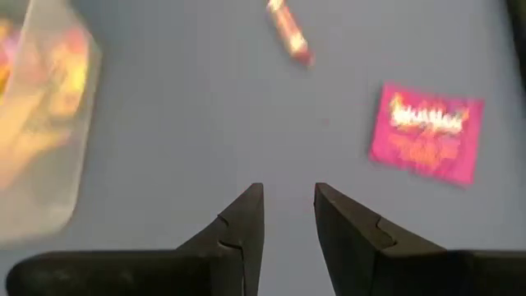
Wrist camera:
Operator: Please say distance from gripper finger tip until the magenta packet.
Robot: The magenta packet is located 17.9 centimeters from the end effector's fingertips.
